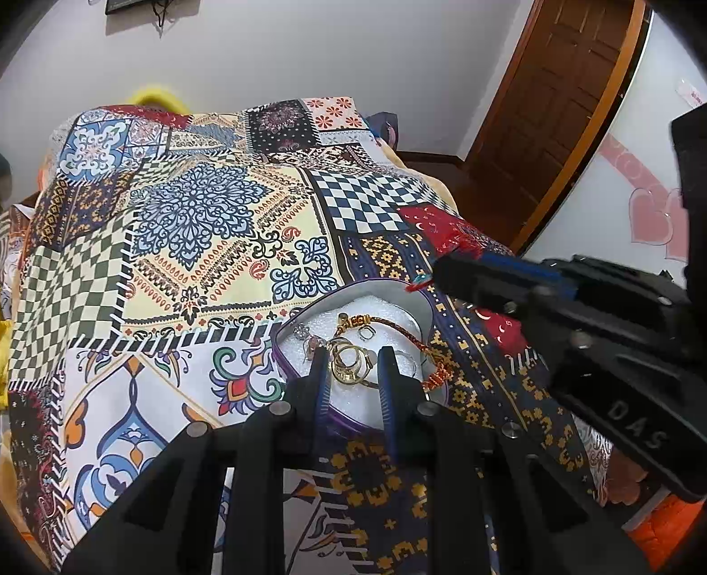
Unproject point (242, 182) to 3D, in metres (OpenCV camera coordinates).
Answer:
(-0.102, -0.096, 0.228)

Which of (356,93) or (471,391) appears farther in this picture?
(356,93)

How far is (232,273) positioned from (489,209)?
71.34 inches

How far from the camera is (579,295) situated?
9.1cm

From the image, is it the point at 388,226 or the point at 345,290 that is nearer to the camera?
the point at 345,290

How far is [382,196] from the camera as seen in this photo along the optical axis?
1.012 ft

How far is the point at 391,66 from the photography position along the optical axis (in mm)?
1100

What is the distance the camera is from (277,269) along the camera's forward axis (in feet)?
0.645

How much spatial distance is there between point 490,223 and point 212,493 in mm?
1774

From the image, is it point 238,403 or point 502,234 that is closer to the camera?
point 238,403

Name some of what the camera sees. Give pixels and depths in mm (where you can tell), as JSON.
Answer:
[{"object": "wooden door", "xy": [556, 109], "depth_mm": 1043}, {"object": "patterned bedspread", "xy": [198, 221], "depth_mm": 194}, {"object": "purple-rimmed jewelry box", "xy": [425, 311], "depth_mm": 166}, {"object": "red-and-gold cord bracelet", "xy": [400, 326]}]

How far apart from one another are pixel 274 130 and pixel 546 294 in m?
0.592

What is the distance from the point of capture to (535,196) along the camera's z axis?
1.379 m

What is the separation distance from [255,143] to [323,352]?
20.54 inches

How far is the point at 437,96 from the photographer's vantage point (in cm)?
136.2

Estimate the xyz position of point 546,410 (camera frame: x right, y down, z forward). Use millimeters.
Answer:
(145, 93, 156)

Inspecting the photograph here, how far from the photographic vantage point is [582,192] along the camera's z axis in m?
0.736

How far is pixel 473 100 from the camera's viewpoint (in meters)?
1.468
